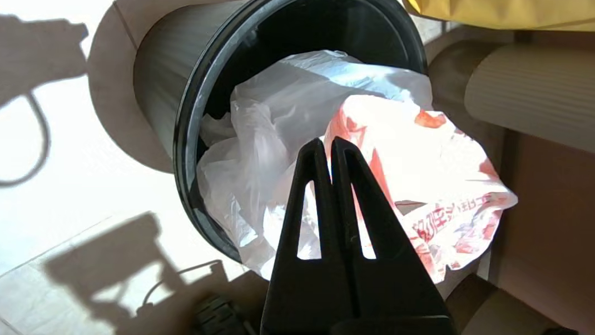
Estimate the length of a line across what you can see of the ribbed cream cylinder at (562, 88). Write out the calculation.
Real size ≈ 13.8 cm
Edges: (556, 142), (567, 50)
Apparent size = √((567 − 556)² + (142 − 50)²) = 93 px
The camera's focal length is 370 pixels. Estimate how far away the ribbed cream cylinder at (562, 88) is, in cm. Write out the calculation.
Depth = focal length × real size / apparent size = 370 × 13.8 / 93 = 54.9 cm
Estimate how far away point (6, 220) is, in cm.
46.8
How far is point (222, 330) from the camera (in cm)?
56.0
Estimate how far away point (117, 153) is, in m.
0.513
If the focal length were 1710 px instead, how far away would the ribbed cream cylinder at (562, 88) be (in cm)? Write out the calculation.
Depth = focal length × real size / apparent size = 1710 × 13.8 / 93 = 253.7 cm
